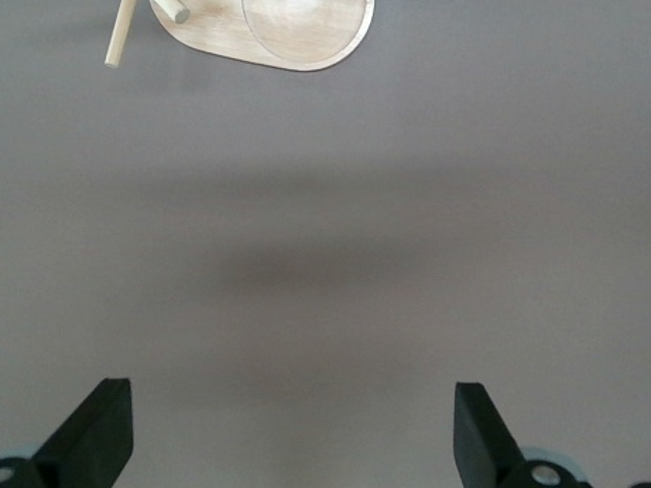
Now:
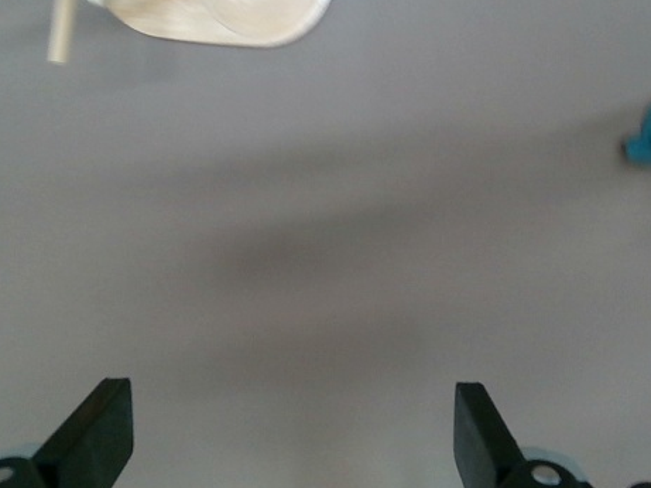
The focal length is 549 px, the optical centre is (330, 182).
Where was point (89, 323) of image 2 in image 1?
[91, 318]
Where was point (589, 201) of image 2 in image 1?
[593, 256]
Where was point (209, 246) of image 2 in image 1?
[220, 256]
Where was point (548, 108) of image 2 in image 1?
[563, 162]
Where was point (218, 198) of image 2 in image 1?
[234, 211]
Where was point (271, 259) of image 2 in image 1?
[278, 276]
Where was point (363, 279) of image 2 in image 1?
[365, 306]
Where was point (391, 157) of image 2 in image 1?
[407, 191]
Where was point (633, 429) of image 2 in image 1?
out of view
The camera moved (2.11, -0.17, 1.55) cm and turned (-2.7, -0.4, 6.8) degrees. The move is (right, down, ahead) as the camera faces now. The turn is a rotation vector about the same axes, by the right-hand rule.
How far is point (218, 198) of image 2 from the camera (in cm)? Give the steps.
Match in image 1: (234, 211)
Lens distortion: small
Without the rotation = (234, 211) rotated by (2.7, 0.4, -6.8) degrees = (241, 196)
Shift in x = 241 - 218 = 23 px
Pixels from centre = 241 - 330 = -89 px
Depth = (focal length * move right - pixels from centre * move ahead) / shift = (549 * 2.11 - (-89) * 1.55) / 23 = (1158.39 - (-137.95)) / 23 = 1296.34 / 23 = 56.4 cm
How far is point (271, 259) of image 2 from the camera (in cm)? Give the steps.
Match in image 1: (278, 276)
Lens distortion: small
Without the rotation = (278, 276) rotated by (2.7, 0.4, -6.8) degrees = (292, 255)
Shift in x = 292 - 271 = 21 px
Pixels from centre = 292 - 330 = -38 px
Depth = (focal length * move right - pixels from centre * move ahead) / shift = (549 * 2.11 - (-38) * 1.55) / 21 = (1158.39 - (-58.9)) / 21 = 1217.29 / 21 = 58.0 cm
